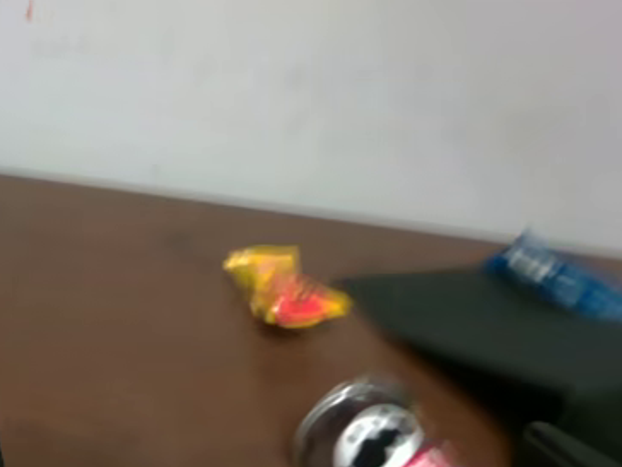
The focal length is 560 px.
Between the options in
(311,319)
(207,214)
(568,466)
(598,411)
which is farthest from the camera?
(207,214)

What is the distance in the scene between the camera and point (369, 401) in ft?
0.999

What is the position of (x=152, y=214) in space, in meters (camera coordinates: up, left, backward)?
(0.020, 0.171, -0.585)

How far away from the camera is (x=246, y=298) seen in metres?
0.483

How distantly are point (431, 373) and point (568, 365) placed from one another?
0.101 metres

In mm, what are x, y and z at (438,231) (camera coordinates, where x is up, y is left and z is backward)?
(2, -151, -692)

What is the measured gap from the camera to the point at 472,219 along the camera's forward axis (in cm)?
69.0

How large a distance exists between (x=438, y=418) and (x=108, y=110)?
1.447 feet

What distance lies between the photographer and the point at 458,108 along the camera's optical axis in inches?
24.55

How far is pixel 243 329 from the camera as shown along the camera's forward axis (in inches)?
17.57

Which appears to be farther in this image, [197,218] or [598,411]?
[197,218]

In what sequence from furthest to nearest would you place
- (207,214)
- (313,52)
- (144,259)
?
(207,214), (313,52), (144,259)

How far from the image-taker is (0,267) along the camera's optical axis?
0.443m

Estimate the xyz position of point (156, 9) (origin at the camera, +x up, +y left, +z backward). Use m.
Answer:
(0.221, 0.154, -0.541)

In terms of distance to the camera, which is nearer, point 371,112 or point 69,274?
point 69,274

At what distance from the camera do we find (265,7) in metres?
0.552

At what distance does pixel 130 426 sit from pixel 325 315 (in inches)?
7.22

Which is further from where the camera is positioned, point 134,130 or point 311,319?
point 134,130

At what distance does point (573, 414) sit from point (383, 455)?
0.132 meters

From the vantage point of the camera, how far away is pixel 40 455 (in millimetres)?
295

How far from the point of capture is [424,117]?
24.51 inches

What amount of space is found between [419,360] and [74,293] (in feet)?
0.947

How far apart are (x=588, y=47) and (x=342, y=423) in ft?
1.669
